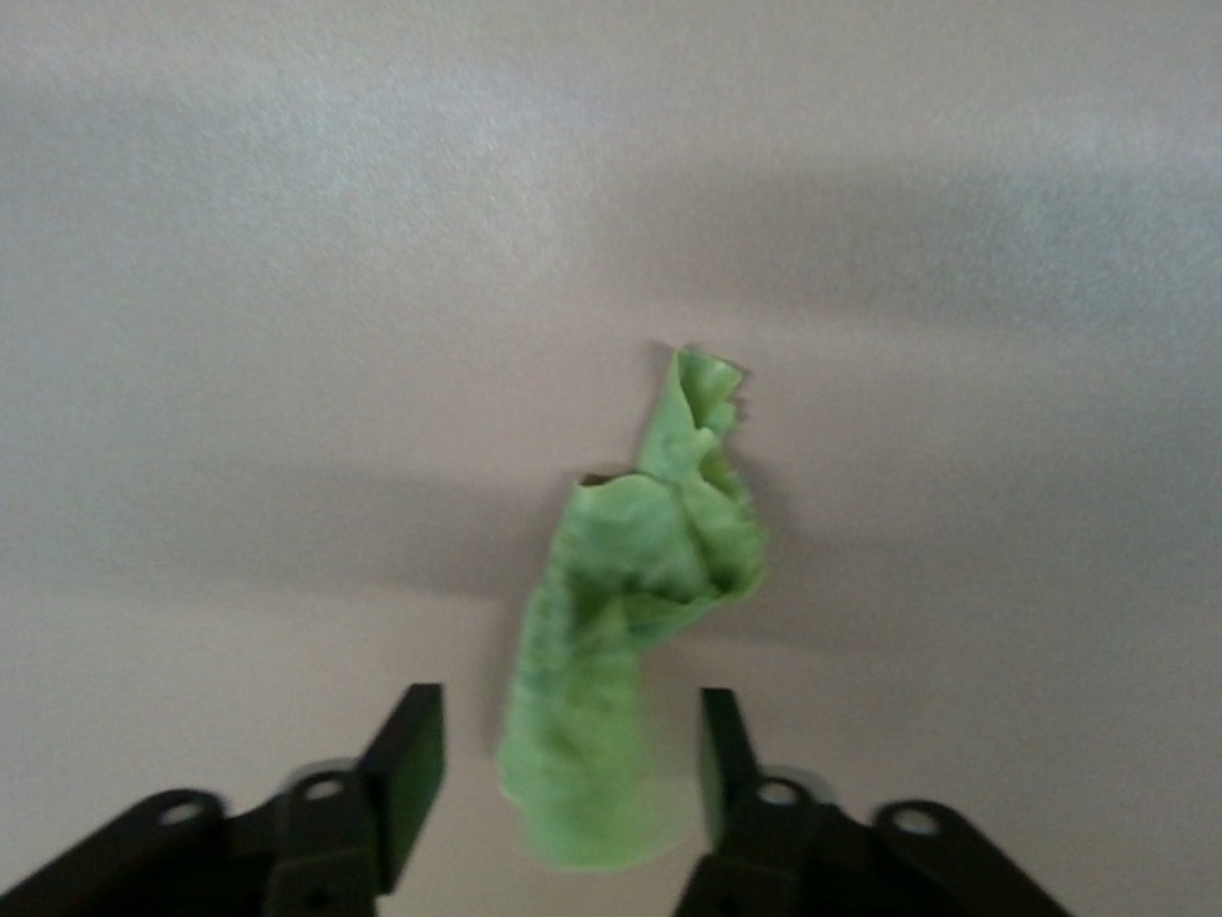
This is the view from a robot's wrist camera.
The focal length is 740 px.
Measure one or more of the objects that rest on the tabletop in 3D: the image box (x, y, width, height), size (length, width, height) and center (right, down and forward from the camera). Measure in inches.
1. green lettuce leaf: [496, 350, 270, 519], [6.4, 2.2, 1.0], [0.2, 2.1, 8.2] in

